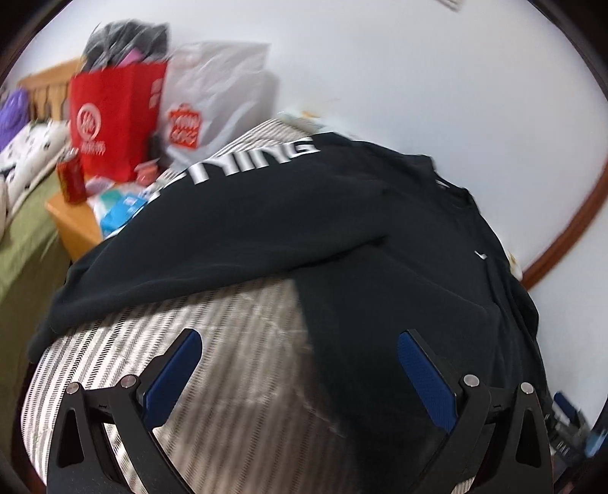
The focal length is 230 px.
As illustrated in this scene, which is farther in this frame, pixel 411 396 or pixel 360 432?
pixel 411 396

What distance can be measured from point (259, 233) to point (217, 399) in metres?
0.139

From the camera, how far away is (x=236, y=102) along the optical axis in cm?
37.2

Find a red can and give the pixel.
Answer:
(72, 179)

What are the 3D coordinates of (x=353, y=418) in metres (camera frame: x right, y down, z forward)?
(0.036, 0.105, 0.129)

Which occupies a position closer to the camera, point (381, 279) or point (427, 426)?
point (427, 426)

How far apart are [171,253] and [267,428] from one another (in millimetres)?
137

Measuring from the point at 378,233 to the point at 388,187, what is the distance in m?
0.168

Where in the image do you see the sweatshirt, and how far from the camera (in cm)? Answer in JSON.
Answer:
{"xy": [380, 243], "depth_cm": 25.1}

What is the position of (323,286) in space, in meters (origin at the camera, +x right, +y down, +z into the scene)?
(0.019, 0.020, 0.192)

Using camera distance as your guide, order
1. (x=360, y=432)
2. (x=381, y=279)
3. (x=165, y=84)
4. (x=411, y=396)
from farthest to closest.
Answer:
(x=165, y=84) > (x=381, y=279) > (x=411, y=396) > (x=360, y=432)

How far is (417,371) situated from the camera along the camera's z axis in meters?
0.084

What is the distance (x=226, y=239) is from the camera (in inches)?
7.28

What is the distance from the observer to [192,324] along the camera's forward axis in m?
0.132

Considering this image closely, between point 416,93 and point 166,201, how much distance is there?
503mm

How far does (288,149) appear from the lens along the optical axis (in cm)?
34.1

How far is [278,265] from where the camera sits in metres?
0.184

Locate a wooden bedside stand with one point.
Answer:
(72, 220)

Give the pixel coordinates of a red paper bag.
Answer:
(114,122)

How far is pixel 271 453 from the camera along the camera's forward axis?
9.9cm

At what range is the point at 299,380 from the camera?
0.449 ft

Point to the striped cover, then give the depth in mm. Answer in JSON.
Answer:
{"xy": [228, 361], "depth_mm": 127}
